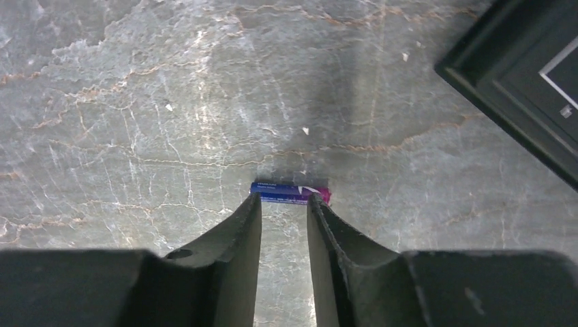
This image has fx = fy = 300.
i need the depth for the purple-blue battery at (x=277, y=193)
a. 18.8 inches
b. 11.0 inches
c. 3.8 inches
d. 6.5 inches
d
